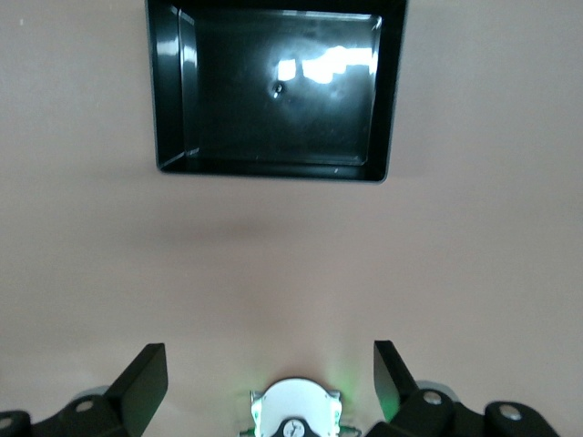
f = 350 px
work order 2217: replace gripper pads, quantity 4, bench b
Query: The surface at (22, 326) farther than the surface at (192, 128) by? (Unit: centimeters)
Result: 13.0
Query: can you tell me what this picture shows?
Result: a glossy black tray sits on a plain pale surface, with two dark gripper fingers and a white rounded part poking in along the bottom edge.
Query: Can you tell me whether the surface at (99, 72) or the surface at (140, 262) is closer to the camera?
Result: surface at (99, 72)
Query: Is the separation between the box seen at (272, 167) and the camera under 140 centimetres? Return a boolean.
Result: True
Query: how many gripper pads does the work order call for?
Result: it calls for 4 gripper pads.
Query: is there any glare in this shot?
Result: yeah, there are bright white reflections on the shiny dark surface near the top.
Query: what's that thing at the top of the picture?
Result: it looks like a shiny black rectangular tray or shallow bin.
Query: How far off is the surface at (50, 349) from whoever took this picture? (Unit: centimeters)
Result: 71.9
